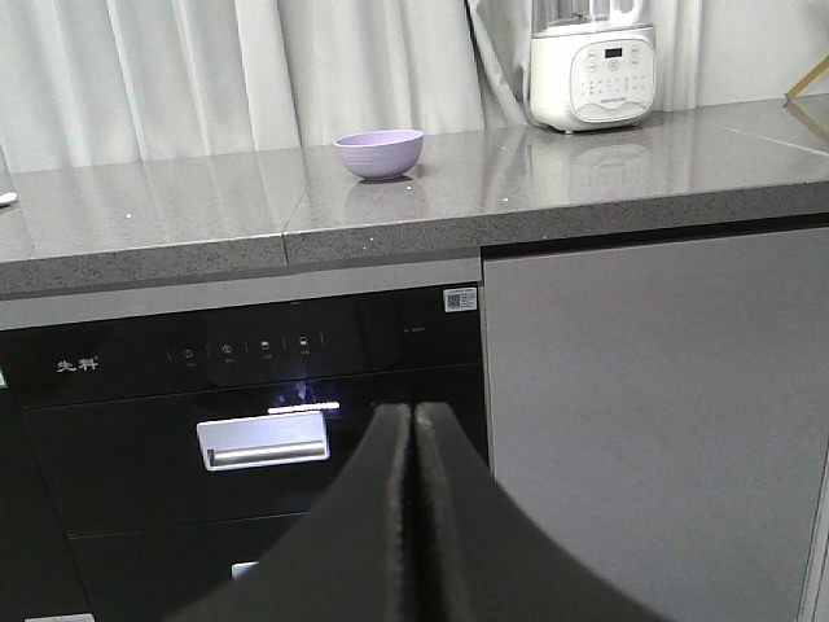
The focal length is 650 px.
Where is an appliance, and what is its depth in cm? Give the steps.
Pixel: (593, 46)
Edge pixels: (531, 66), (656, 66)
Span in pixels = 656 - 531 = 125 px
True span ≈ 21.8 cm
Distance from the camera = focal length · true span / span in pixels = 650 · 21.8 / 125 = 113.4 cm
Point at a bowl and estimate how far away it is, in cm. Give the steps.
Pixel: (376, 156)
Edge pixels: (341, 158), (419, 152)
Span in pixels = √((419 - 341)² + (158 - 152)²) = 78 px
True span ≈ 11.3 cm
Distance from the camera = focal length · true span / span in pixels = 650 · 11.3 / 78 = 94.2 cm
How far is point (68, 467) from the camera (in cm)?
85.3
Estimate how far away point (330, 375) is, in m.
0.822
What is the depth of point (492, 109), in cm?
132.8
